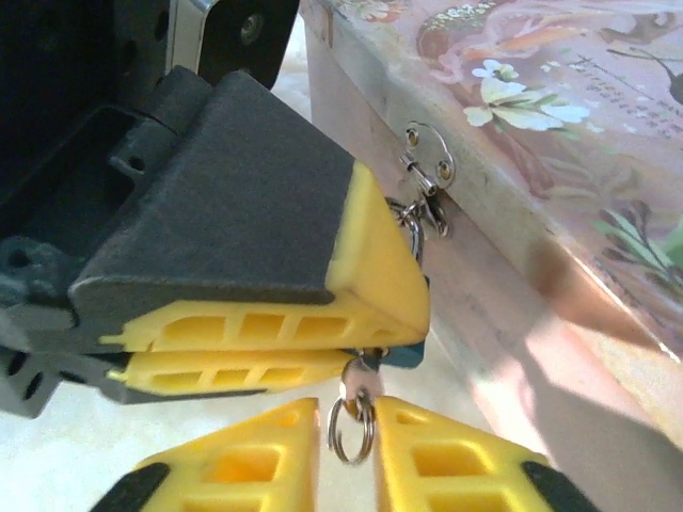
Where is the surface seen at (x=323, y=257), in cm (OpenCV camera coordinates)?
(-0.3, -0.1, 7.4)

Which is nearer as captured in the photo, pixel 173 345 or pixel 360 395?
pixel 173 345

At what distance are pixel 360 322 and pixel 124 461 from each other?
108 millimetres

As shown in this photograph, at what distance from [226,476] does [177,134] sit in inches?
2.56

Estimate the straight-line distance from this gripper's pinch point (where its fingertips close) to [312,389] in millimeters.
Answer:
60

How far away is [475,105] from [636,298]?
64mm

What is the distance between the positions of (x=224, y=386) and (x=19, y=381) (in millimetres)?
41

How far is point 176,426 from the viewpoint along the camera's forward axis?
0.14 m

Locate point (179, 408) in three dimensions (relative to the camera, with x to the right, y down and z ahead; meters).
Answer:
(-0.057, 0.052, 0.147)

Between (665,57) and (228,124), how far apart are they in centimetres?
13.3

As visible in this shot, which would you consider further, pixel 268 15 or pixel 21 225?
pixel 268 15

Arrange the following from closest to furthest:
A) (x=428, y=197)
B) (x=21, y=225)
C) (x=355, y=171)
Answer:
(x=21, y=225) < (x=355, y=171) < (x=428, y=197)

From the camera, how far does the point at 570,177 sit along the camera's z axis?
0.304 feet

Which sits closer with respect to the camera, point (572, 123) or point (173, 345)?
point (173, 345)

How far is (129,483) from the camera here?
59 mm

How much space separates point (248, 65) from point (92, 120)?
7.2 centimetres

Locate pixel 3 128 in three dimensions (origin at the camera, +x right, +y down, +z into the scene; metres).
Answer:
(-0.051, -0.020, 0.062)

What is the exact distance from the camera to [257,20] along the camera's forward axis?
5.08 inches

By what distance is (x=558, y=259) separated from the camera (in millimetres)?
83

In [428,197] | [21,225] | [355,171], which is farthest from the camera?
[428,197]

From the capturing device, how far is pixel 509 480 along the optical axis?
2.35 inches

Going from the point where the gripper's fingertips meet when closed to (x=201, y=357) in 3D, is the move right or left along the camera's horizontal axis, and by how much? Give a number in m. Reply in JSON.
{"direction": "left", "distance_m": 0.029}

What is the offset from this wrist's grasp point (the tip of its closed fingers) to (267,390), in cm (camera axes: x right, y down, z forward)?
(-2.0, -0.2, 1.5)

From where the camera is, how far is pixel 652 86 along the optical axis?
11.7cm

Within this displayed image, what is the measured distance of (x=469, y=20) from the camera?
0.14 m

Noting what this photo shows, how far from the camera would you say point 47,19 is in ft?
0.20

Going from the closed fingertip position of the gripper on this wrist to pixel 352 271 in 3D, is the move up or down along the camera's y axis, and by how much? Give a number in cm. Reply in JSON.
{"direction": "up", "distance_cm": 3.3}
